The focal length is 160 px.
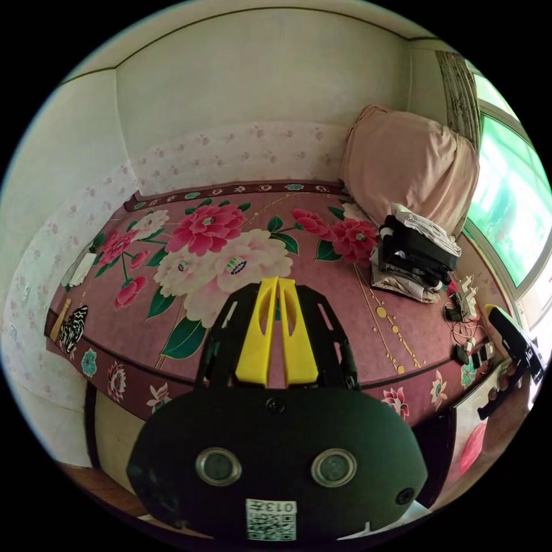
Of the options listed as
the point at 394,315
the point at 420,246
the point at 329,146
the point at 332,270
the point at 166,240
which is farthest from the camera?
the point at 329,146

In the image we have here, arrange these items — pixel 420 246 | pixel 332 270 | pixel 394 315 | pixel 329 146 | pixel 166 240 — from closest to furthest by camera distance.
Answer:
pixel 420 246 < pixel 394 315 < pixel 332 270 < pixel 166 240 < pixel 329 146

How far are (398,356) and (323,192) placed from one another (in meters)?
1.37

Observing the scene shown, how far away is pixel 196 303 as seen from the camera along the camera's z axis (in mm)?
641

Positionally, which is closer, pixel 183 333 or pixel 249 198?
pixel 183 333

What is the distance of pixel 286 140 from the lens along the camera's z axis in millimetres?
1165

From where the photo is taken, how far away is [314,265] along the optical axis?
774 mm

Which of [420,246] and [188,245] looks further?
[188,245]

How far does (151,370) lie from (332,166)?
2.02 metres

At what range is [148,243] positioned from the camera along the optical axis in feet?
3.04

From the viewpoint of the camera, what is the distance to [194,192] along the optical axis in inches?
55.35

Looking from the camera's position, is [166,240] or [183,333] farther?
[166,240]

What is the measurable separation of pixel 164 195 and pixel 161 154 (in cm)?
48.7

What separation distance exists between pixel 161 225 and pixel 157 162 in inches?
36.99

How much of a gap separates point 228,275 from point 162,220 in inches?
37.78

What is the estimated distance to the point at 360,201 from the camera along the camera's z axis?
1.10 metres

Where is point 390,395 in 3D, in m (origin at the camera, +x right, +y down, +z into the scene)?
(0.393, 0.400, 0.400)

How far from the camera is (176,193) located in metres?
1.44

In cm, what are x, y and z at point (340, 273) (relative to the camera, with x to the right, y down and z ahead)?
(29.6, -3.3, 74.2)

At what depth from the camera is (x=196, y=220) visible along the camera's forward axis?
1068 millimetres

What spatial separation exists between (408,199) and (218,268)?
47.55 inches

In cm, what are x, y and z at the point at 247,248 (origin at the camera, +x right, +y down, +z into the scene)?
(-16.4, -17.7, 85.5)

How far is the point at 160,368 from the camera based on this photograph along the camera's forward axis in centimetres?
45.6
